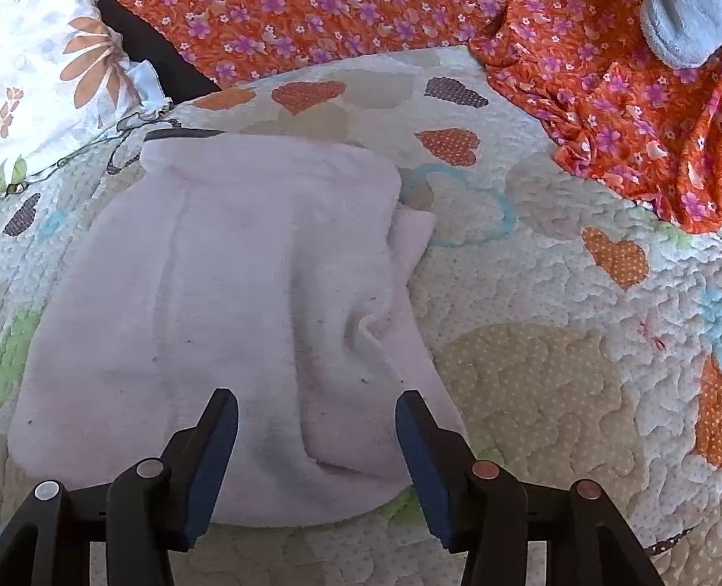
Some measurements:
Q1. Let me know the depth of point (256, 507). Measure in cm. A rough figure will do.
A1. roughly 12 centimeters

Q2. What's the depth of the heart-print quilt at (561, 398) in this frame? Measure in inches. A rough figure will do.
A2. roughly 6 inches

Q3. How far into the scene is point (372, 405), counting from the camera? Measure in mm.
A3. roughly 131 millimeters

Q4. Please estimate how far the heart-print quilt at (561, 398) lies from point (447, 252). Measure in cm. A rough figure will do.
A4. roughly 12 centimeters

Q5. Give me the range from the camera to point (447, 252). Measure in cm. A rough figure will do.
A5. roughly 23 centimeters

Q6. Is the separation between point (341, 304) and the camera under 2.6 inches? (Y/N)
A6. N

